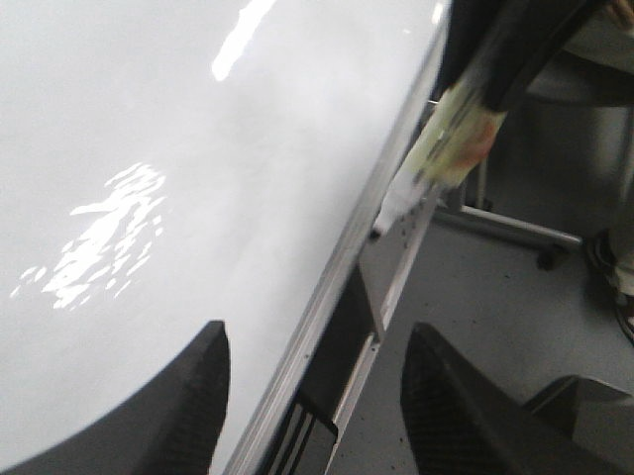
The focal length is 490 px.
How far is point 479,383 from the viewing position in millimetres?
86

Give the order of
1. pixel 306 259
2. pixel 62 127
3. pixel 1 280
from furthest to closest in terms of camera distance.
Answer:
pixel 306 259
pixel 62 127
pixel 1 280

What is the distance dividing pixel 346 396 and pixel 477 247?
2.310 ft

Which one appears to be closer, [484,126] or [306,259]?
[484,126]

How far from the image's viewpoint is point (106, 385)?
0.255m

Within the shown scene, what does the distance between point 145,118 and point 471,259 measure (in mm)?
1093

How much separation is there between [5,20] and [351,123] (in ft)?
0.731

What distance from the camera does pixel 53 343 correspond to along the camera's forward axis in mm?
243

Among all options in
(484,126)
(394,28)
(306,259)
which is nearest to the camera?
(484,126)

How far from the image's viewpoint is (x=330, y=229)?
0.351m

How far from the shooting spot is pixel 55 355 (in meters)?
0.243

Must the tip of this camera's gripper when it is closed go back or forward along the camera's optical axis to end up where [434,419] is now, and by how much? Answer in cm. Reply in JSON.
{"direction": "back", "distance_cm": 2.5}

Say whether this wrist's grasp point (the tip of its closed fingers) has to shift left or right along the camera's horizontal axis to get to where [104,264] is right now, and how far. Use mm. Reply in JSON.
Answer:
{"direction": "left", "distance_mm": 113}

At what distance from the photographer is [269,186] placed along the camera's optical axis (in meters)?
0.325

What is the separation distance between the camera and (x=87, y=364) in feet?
0.822

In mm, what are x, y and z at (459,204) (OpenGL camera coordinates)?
(356, 34, -1232)

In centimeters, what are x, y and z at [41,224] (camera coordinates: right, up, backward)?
(-13.7, -0.3, -24.5)

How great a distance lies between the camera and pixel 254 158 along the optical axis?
1.050 ft

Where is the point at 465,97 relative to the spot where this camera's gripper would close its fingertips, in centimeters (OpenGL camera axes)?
(5.8, 8.0, -7.6)

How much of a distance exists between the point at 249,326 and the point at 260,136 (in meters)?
0.124

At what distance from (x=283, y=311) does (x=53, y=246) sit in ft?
0.462

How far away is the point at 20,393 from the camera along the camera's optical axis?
0.763 feet

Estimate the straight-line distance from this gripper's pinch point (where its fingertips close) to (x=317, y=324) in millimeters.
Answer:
218

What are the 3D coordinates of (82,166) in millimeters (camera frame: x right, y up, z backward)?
(-123, 27, -259)

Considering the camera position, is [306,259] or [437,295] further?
[437,295]

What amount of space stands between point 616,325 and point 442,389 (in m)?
1.221

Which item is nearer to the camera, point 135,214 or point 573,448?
point 573,448
